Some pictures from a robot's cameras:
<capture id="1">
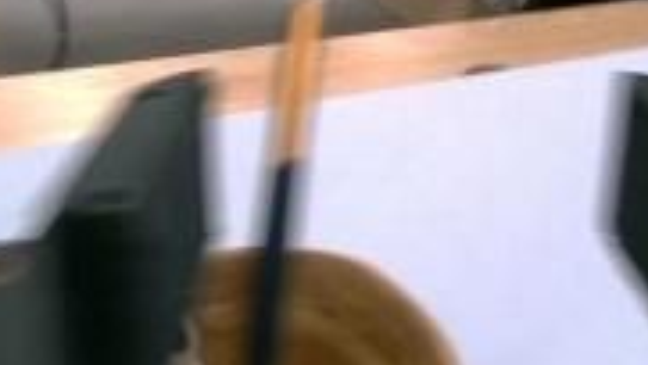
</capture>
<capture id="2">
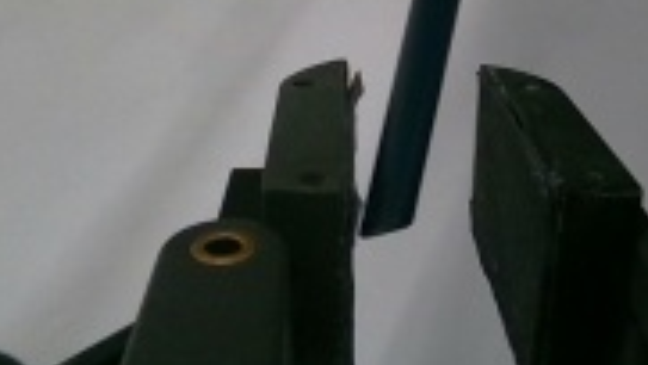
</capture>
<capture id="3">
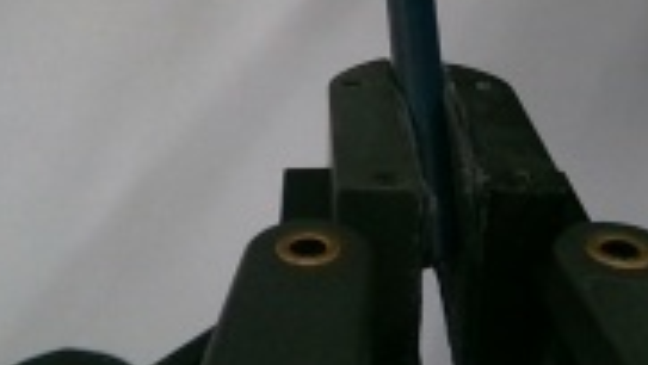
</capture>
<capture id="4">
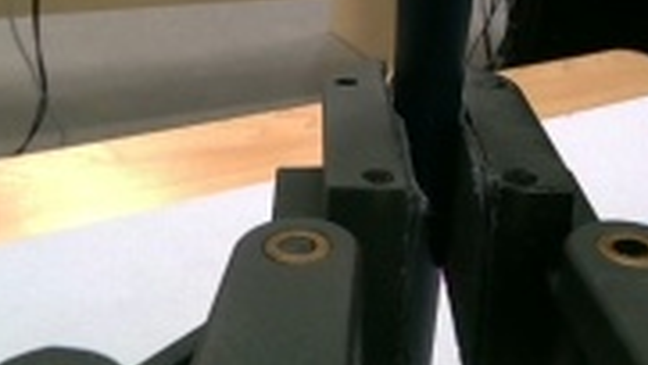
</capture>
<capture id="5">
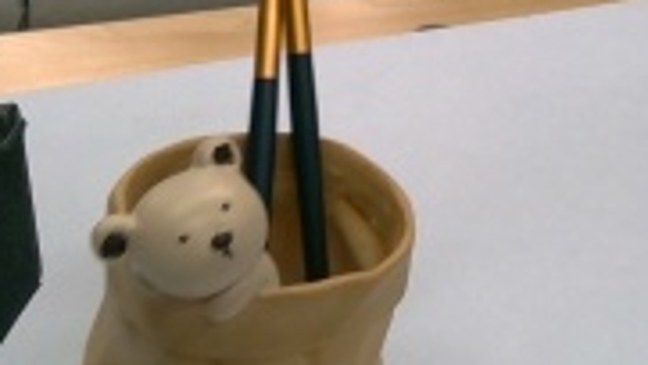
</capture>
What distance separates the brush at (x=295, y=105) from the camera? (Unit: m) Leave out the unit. 0.22
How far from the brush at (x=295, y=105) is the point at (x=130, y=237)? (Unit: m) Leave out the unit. 0.08
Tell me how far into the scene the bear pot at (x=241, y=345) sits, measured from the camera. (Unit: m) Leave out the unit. 0.17
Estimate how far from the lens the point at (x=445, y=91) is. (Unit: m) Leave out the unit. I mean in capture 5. 0.42
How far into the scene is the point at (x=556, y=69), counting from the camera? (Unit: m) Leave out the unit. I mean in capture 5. 0.47
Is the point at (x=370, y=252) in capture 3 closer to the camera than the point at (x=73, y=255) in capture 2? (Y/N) Y.
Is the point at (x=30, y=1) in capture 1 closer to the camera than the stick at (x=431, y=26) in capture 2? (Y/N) N.
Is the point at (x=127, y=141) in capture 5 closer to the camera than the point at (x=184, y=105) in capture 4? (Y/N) Y.
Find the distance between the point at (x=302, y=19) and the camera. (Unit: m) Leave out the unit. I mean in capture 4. 2.54
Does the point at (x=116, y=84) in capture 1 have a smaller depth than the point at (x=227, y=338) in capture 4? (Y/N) N.
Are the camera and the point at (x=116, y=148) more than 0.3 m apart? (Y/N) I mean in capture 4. Y.
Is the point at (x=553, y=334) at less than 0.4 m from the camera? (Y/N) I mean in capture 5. Y.
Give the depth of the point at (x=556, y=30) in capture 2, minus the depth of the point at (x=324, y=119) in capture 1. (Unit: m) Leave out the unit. -0.14
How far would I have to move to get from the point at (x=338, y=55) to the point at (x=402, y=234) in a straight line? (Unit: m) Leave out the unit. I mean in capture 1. 0.19
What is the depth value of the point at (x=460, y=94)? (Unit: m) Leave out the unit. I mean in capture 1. 0.41
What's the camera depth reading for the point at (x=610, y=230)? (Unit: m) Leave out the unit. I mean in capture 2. 0.08
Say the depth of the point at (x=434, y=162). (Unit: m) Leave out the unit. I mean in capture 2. 0.19
